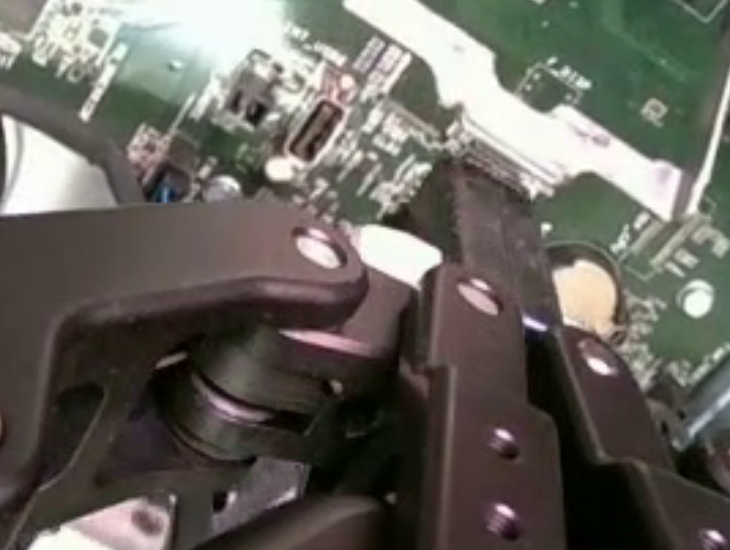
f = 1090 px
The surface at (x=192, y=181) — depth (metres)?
~0.22 metres
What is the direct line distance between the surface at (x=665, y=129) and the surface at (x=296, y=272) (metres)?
~0.12 metres
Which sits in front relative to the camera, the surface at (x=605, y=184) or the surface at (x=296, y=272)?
The surface at (x=296, y=272)
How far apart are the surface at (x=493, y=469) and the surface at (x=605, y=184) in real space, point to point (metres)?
~0.13 metres
